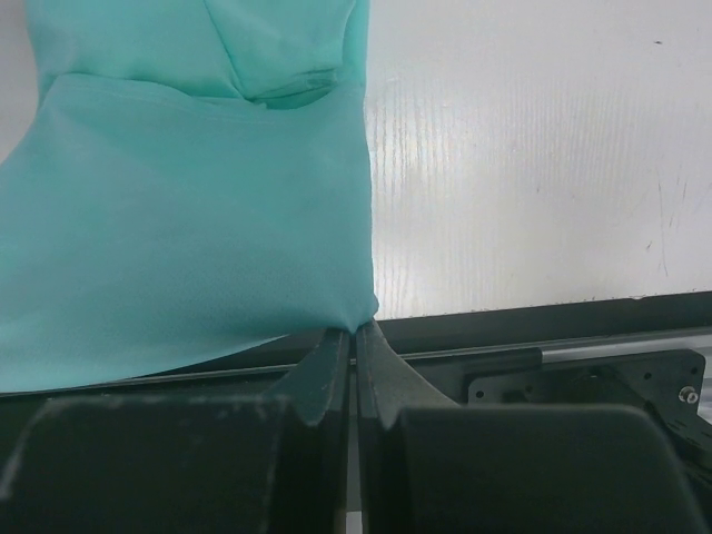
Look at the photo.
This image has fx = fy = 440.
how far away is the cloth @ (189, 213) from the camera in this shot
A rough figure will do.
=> About 17 cm.
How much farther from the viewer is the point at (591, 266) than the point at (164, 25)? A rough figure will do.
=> About 11 cm.
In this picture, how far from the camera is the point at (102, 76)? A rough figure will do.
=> About 21 cm.
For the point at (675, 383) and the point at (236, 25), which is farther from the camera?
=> The point at (675, 383).
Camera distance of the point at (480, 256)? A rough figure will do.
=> About 32 cm.
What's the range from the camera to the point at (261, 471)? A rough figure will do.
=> About 3 cm.
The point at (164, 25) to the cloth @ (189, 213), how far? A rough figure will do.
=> About 11 cm.
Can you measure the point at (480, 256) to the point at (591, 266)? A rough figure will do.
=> About 9 cm.
